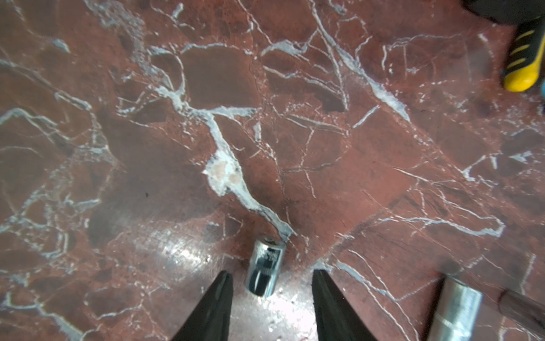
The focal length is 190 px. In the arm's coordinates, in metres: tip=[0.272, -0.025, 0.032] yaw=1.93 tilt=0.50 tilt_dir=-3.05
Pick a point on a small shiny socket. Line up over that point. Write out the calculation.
Small shiny socket: pixel (265, 267)
Spot straight below the gripper: (269, 270)
Offset right in the image ≈ -0.002 m
Offset up in the image ≈ 0.002 m
Image right, in the arm's axes = (cos(yaw), sin(yaw)) = (cos(1.93), sin(1.93)) = (-0.352, 0.936)
Image up, in the arm's axes = (-sin(yaw), cos(yaw)) = (-0.936, -0.352)
Move = offset right × image right + offset up × image up = -0.002 × (-0.352, 0.936) + 0.002 × (-0.936, -0.352) = (-0.001, -0.003) m
New position = tip + move = (0.272, -0.025) + (-0.001, -0.003) = (0.271, -0.028) m
Distance to move = √((-0.001)² + (-0.003)²) = 0.003 m
Lined up before moving (within 0.02 m)? 0.003 < 0.02, so yes
